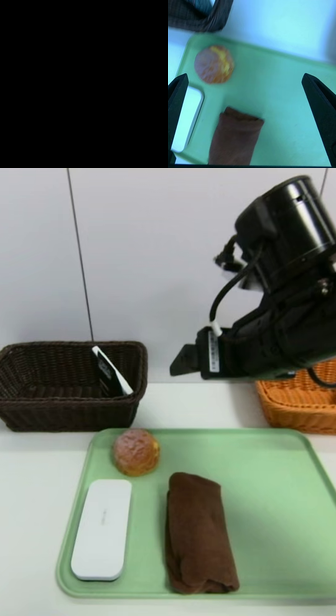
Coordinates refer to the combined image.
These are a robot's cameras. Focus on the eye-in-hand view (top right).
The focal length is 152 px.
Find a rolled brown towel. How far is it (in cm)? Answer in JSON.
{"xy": [234, 138], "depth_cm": 24.1}
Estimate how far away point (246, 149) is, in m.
0.249
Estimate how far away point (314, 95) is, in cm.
10.6
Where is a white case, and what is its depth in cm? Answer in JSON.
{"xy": [187, 116], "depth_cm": 30.7}
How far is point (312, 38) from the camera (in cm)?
30.0
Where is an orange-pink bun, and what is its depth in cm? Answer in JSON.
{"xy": [214, 64], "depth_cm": 27.4}
